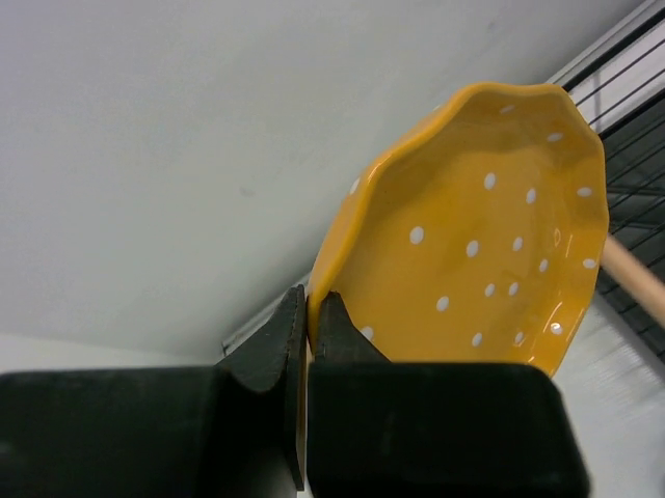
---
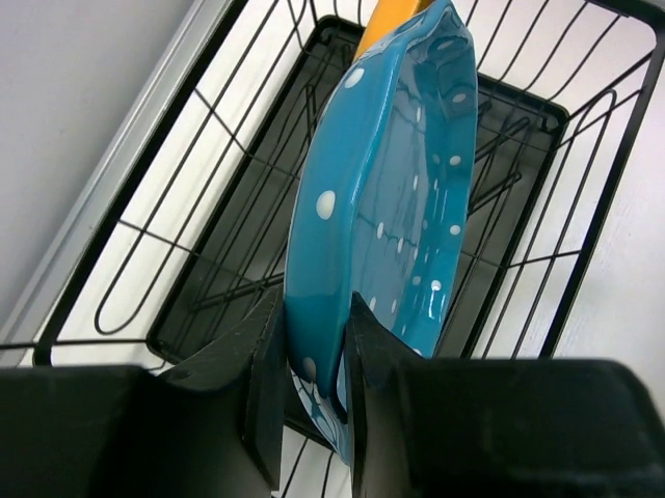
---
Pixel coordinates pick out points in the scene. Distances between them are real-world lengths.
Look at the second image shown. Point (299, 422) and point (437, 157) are 29.9 cm apart.
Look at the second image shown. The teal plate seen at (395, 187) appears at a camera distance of 20.3 cm.
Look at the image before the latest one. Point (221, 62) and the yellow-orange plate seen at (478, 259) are 36.7 cm apart.
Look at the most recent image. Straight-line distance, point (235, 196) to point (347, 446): 36.9 cm.
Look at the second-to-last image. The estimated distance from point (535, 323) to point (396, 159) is 17.0 cm.
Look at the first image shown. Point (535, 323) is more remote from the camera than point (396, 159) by 11.2 cm.
